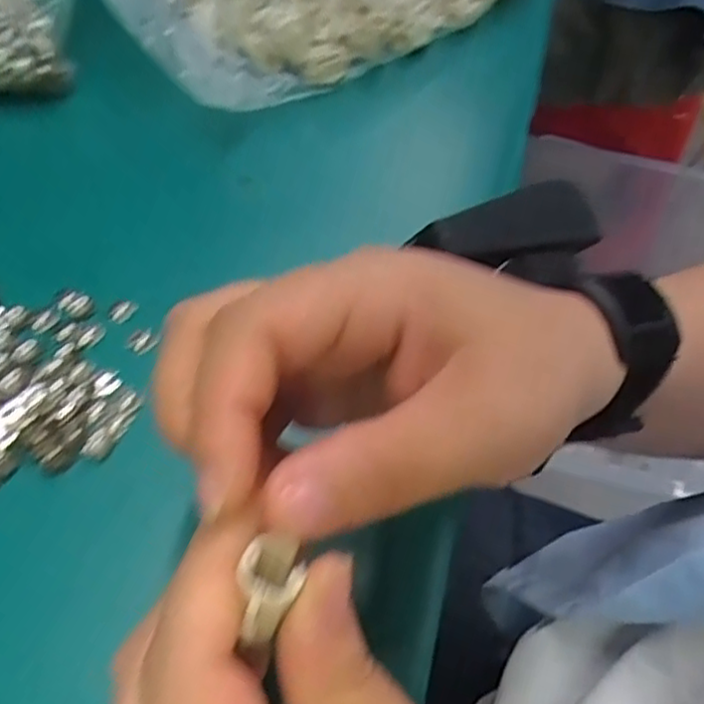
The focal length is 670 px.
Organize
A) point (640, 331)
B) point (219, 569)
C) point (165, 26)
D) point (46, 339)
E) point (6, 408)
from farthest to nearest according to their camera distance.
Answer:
point (165, 26)
point (46, 339)
point (6, 408)
point (640, 331)
point (219, 569)

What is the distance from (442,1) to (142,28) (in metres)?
0.177

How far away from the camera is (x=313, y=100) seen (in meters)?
0.348

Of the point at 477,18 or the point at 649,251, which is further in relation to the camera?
the point at 649,251

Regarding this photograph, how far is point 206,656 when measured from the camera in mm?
124

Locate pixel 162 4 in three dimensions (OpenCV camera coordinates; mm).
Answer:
(-92, -170, 325)

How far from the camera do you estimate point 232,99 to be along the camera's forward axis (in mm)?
328

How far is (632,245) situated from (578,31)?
45.0 centimetres

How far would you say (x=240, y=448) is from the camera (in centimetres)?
13.7

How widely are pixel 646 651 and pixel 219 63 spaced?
32.1 centimetres

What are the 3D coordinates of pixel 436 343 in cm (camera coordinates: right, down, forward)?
(2.0, -0.2, 16.0)

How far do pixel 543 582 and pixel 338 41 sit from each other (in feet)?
0.976

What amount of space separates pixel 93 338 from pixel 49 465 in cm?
5.3

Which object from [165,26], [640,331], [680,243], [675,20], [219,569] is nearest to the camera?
[219,569]

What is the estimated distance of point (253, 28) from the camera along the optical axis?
1.153 ft

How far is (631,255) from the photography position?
44.57 inches

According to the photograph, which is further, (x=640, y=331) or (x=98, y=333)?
(x=98, y=333)

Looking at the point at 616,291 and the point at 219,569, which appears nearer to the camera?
the point at 219,569

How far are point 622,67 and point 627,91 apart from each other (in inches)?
2.35

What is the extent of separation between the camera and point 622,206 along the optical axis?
0.994 m

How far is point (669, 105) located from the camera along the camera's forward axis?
920 millimetres

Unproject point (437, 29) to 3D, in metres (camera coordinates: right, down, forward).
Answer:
(0.048, -0.183, 0.378)

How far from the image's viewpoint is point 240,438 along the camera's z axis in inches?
5.38
